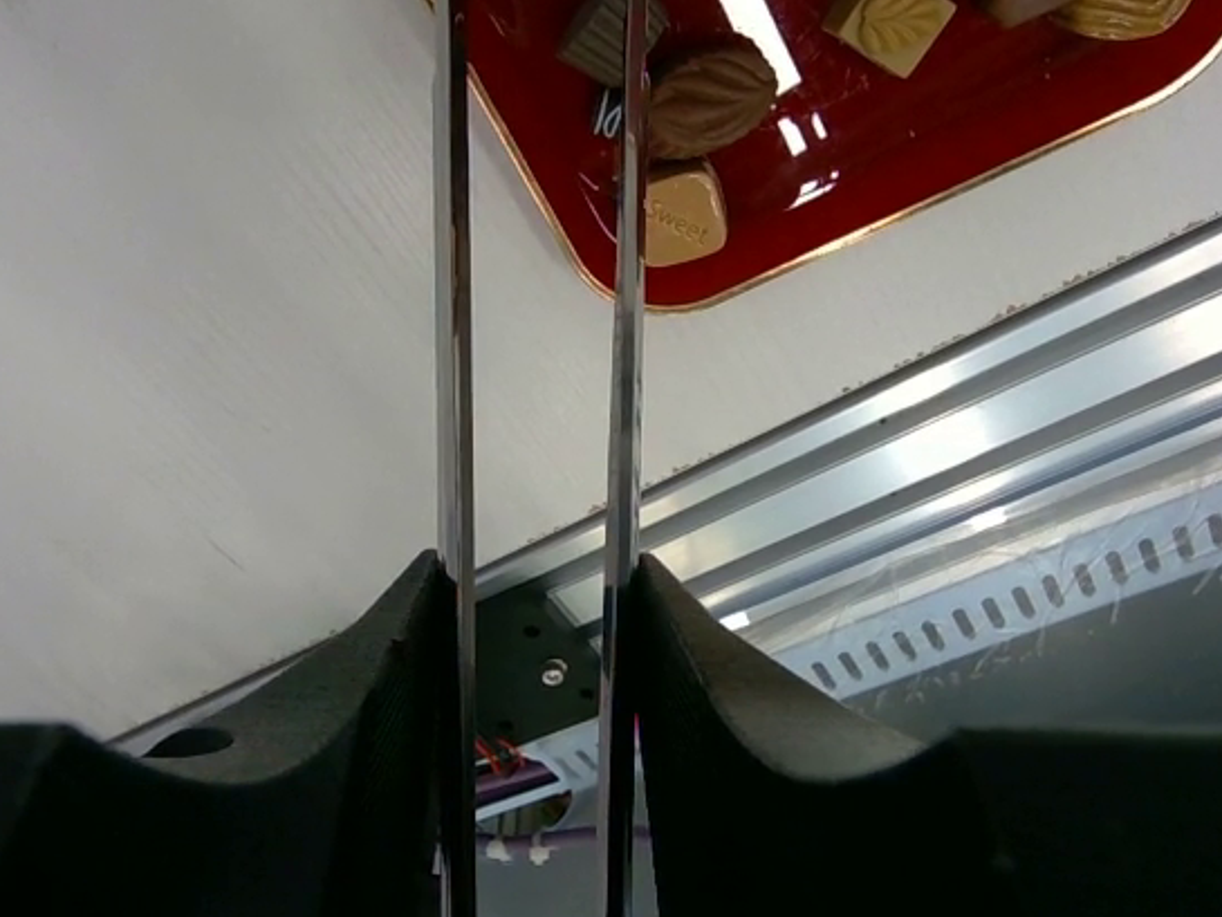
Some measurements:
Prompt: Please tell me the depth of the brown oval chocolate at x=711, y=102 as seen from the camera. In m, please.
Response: 0.207 m

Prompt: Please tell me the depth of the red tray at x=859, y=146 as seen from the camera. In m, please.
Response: 0.227 m

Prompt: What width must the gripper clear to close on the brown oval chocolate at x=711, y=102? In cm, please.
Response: 2.1 cm

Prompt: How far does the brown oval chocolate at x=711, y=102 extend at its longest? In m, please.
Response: 0.032 m

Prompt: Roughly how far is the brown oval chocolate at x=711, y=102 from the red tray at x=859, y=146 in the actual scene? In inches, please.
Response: 1.8 in

